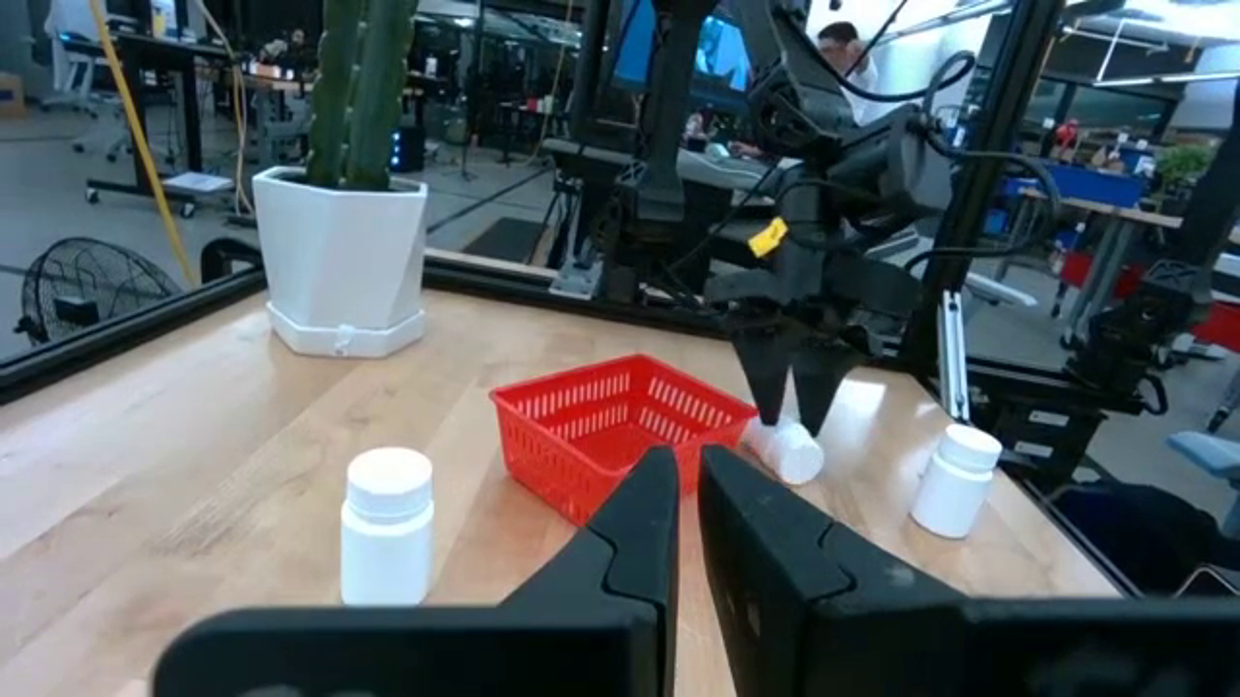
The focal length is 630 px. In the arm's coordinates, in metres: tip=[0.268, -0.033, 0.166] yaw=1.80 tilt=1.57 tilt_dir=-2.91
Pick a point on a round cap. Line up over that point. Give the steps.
Round cap: at (390, 471)
Spot straight below the gripper: below the image
Gap right in the image ≈ -0.097 m
Gap up in the image ≈ 0.147 m
Image right, in the arm's axes = (cos(yaw), sin(yaw)) = (cos(1.80), sin(1.80)) = (-0.227, 0.974)
Image up, in the arm's axes = (-sin(yaw), cos(yaw)) = (-0.974, -0.227)
Move = gap right × image right + gap up × image up = -0.097 × (-0.227, 0.974) + 0.147 × (-0.974, -0.227) = (-0.121, -0.128) m
Target = tip + move = (0.268, -0.033) + (-0.121, -0.128) = (0.147, -0.161) m
Length of the move = √((-0.121)² + (-0.128)²) = 0.176 m
Already lined up (within 0.02 m)? 0.176 ≥ 0.02, so no
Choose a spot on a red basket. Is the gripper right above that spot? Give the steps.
Red basket: at (588, 415)
Spot straight below the gripper: below the image
Gap right in the image ≈ -0.012 m
Gap up in the image ≈ 0.328 m
Image right, in the arm's axes = (cos(yaw), sin(yaw)) = (cos(1.80), sin(1.80)) = (-0.227, 0.974)
Image up, in the arm's axes = (-sin(yaw), cos(yaw)) = (-0.974, -0.227)
Move = gap right × image right + gap up × image up = -0.012 × (-0.227, 0.974) + 0.328 × (-0.974, -0.227) = (-0.317, -0.086) m
Target = tip + move = (0.268, -0.033) + (-0.317, -0.086) = (-0.049, -0.119) m
Length of the move = √((-0.317)² + (-0.086)²) = 0.328 m
Lined up (within 0.02 m)? 0.328 ≥ 0.02, so no
